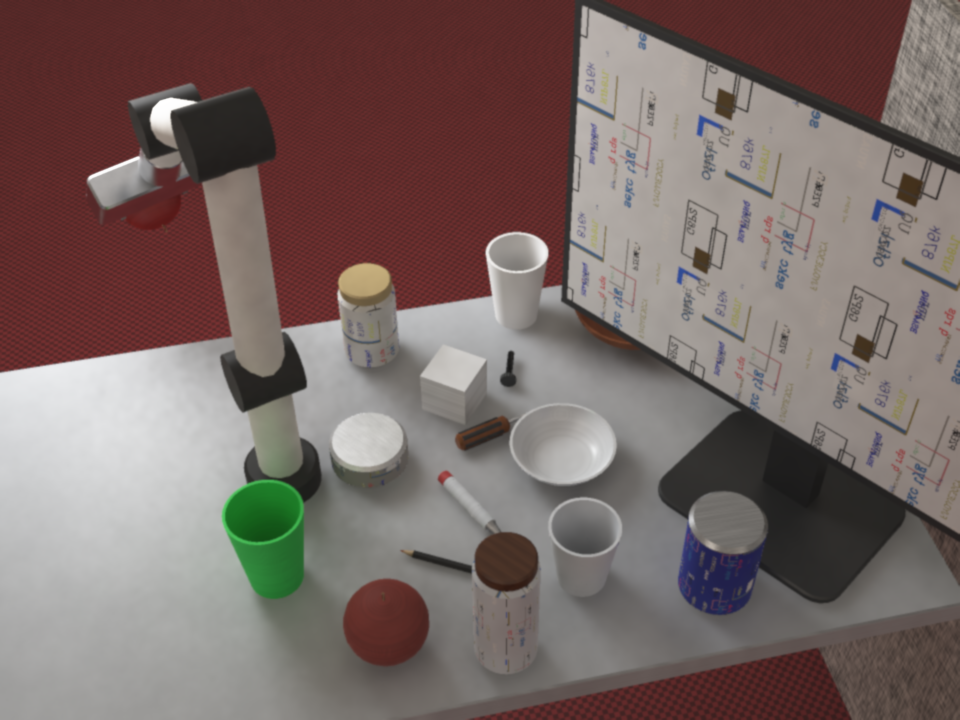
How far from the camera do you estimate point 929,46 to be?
4.495 feet

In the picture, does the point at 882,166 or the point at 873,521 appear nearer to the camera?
the point at 882,166

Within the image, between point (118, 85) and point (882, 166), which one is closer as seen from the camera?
point (882, 166)

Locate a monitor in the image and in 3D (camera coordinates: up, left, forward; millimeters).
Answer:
[772,286], at (68, -270, 1148)

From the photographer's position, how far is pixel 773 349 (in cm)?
119.2

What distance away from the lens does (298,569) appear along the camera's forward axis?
1229 mm

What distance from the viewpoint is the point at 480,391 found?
1414 millimetres

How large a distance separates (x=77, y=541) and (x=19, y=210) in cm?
169.7

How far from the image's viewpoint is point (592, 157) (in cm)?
122.7

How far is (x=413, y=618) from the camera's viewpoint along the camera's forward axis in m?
1.15

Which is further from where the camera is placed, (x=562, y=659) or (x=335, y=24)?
(x=335, y=24)

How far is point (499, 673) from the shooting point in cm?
117.4

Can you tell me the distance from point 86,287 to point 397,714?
1.70 metres

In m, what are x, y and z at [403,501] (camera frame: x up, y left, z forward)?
(-0.151, 0.082, 1.328)

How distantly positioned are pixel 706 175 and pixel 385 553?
50.0 cm

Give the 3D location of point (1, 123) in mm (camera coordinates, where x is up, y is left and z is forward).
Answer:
(576, 1166, 3028)

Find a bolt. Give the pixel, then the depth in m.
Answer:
[509,376], 1.431 m

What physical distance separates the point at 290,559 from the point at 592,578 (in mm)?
294

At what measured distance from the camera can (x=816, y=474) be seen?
126.4 cm
